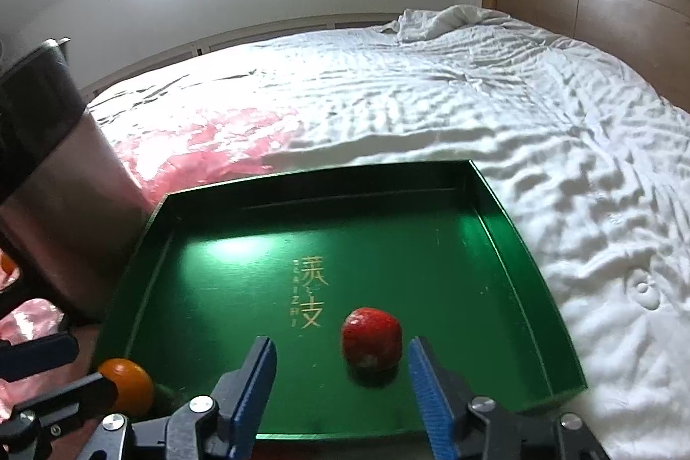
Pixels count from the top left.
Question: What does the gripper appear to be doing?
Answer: It seems to be reaching to pick something up from, or set it down in, an open box or tray.

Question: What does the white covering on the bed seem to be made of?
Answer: Soft, wrinkled fabric

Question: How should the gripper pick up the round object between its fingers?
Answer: Close the fingers gently around its sides so it isn't squashed or bruised.

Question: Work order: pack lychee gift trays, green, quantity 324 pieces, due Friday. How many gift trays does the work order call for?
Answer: The work order calls for 324 pieces.

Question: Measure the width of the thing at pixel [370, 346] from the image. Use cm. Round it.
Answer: 3 centimeters.

